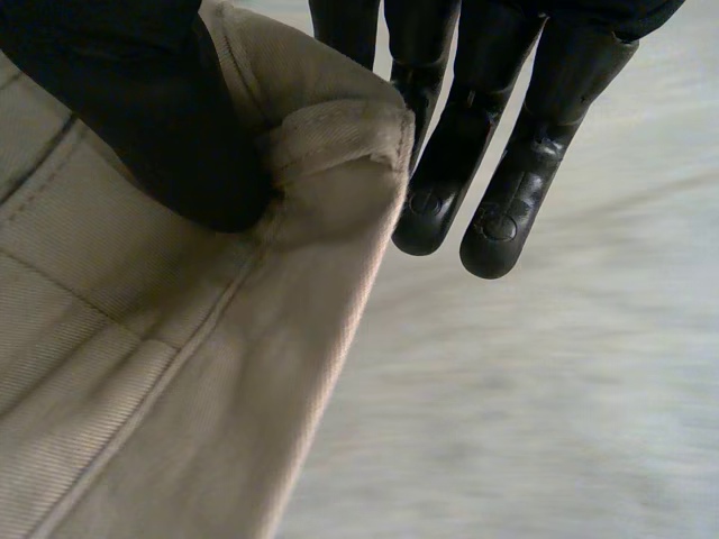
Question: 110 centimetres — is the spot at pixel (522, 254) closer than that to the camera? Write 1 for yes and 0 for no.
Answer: 1

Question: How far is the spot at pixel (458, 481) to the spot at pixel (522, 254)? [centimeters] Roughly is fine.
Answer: 27

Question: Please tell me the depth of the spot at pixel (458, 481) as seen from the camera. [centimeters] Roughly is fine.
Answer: 45

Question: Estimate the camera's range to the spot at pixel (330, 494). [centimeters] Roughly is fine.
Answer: 45

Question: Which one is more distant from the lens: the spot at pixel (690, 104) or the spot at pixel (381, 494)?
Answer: spot at pixel (690, 104)

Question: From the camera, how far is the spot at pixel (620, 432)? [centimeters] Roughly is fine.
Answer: 46

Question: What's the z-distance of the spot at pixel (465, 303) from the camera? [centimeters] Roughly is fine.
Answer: 52

